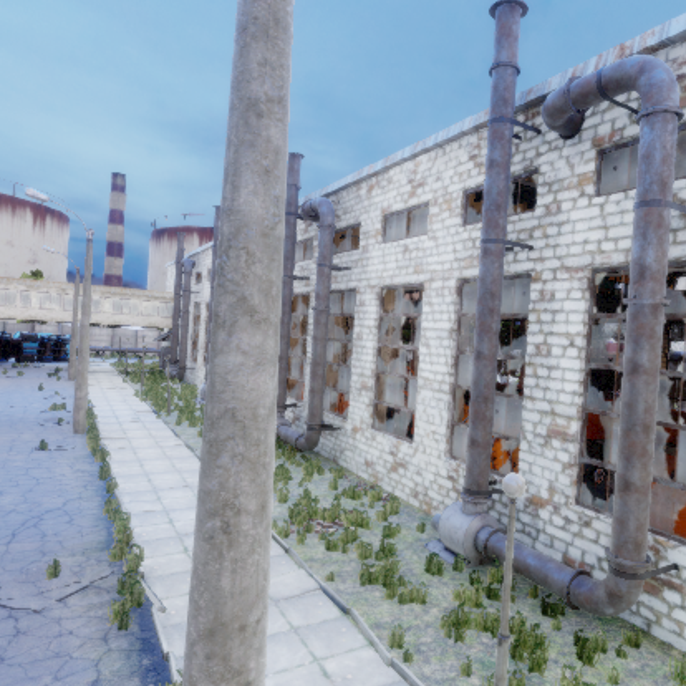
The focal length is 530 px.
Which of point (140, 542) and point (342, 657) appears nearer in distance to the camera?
point (342, 657)

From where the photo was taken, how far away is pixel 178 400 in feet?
110

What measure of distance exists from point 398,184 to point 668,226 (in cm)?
1081

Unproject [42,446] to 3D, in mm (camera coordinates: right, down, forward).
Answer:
(-11165, 3902, 21373)

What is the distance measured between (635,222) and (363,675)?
855 cm

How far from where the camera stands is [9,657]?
8588mm

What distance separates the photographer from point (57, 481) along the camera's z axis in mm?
17565

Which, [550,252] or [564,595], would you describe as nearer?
[564,595]

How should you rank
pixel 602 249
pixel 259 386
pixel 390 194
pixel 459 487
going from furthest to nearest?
pixel 390 194
pixel 459 487
pixel 602 249
pixel 259 386

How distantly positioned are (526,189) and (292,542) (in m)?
16.0

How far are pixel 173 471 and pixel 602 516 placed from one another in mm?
14209

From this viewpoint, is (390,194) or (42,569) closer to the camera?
(42,569)

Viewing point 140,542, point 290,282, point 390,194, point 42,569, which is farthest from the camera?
point 290,282

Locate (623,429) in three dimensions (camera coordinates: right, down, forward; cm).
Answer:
(483, 149, 860)

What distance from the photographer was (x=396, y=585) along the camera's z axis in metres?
10.7

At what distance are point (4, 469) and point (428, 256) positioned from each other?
1544 cm

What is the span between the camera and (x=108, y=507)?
48.5 ft

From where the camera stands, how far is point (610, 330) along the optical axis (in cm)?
5605

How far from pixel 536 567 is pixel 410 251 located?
10.3m

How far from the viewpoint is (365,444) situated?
19.2 m

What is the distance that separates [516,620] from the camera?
30.1ft

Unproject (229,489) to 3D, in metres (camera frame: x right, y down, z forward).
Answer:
(-0.57, 0.76, 2.84)

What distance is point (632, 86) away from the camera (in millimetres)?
8911
